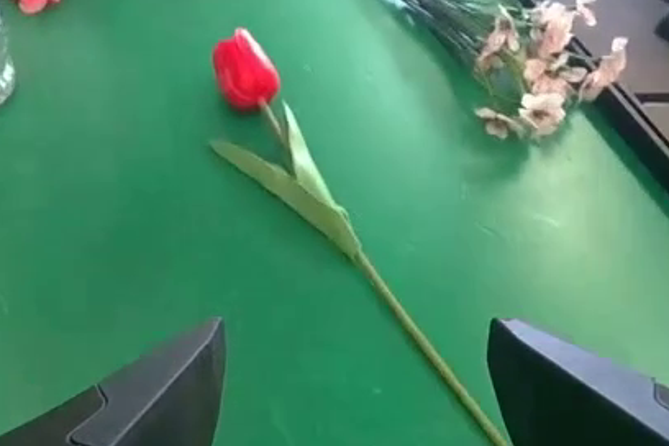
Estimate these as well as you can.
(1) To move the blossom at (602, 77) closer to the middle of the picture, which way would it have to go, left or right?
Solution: left
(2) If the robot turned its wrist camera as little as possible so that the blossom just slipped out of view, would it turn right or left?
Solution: left
